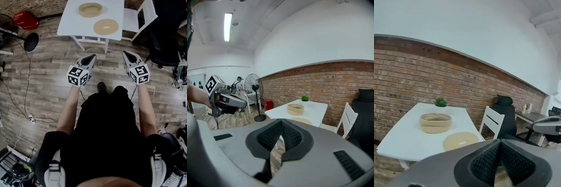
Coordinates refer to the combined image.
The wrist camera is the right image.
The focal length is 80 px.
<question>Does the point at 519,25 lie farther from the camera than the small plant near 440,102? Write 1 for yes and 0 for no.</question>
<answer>1</answer>
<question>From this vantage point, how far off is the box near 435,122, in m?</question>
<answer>roughly 0.508 metres</answer>
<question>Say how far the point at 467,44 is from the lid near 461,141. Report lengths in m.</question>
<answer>roughly 0.998 metres</answer>
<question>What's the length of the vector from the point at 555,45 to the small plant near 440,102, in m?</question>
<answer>roughly 3.418 metres</answer>
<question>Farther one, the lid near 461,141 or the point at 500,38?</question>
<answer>the point at 500,38</answer>
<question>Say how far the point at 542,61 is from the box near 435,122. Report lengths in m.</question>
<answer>roughly 2.374 metres</answer>
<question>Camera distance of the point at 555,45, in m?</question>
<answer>roughly 1.349 metres</answer>
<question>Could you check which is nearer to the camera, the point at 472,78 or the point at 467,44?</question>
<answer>the point at 467,44</answer>
